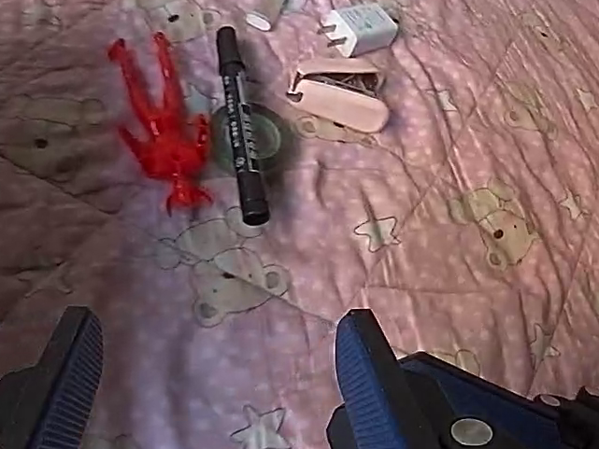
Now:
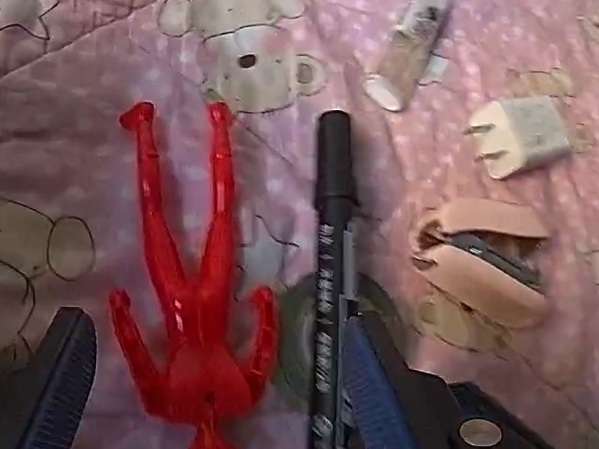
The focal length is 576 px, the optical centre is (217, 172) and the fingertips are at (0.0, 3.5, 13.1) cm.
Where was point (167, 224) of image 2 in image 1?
[141, 90]
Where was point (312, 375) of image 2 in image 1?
[231, 144]
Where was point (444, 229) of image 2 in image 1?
[300, 73]
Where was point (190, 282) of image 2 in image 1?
[157, 111]
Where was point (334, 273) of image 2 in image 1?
[233, 95]
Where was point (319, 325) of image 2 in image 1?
[230, 120]
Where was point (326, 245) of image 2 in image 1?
[227, 85]
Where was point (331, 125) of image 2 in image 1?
[223, 33]
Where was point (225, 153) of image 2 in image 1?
[166, 55]
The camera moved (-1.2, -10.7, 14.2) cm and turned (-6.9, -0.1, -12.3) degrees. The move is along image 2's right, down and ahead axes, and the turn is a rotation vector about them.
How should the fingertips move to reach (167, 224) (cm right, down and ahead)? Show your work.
Same point in image 1: (141, 90)
Lens distortion: small
Corrected for the turn = (141, 90) rotated by (6.9, 0.1, 12.3) degrees = (167, 3)
Parallax in y = 3 - 224 = -221 px
Pixels from centre = 3 - 172 = -169 px
Depth = (focal length * move down - pixels from centre * move ahead) / parallax = (576 * (-10.7) - (-169) * 14.2) / (-221) = (-6163.2 - (-2399.8)) / (-221) = -3763.4 / (-221) = 17.0 cm
Right of the camera = (x - centre x) * depth / focal length = (167 - 217) * 17.0 / 576 = -1.5 cm
Down from the camera = (y - centre y) * depth / focal length = (224 - 172) * 17.0 / 576 = 1.5 cm
From the fingertips = (right, down, depth) - fingertips = (-1.5, 1.5, 17.0) - (0.0, 3.5, 13.1) = (-1.5, -2.0, 3.9) cm
Would closing now pinch that exact spot? no
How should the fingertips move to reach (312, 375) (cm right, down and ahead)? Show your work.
Same point in image 1: (231, 144)
Lens distortion: significant, but it mostly cancels in the depth
Corrected for the turn = (231, 144) rotated by (6.9, 0.1, 12.3) degrees = (245, 78)
Parallax in y = 78 - 375 = -297 px
Pixels from centre = 78 - 172 = -94 px
Depth = (focal length * move down - pixels from centre * move ahead) / parallax = (576 * (-10.7) - (-94) * 14.2) / (-297) = (-6163.2 - (-1334.8)) / (-297) = -4828.4 / (-297) = 16.3 cm
Right of the camera ≈ 2.8 cm
Down from the camera ≈ 6.1 cm
From the fingertips = (right, down, depth) - fingertips = (2.8, 6.1, 16.3) - (0.0, 3.5, 13.1) = (2.8, 2.6, 3.2) cm
Would closing now pinch that exact spot? no
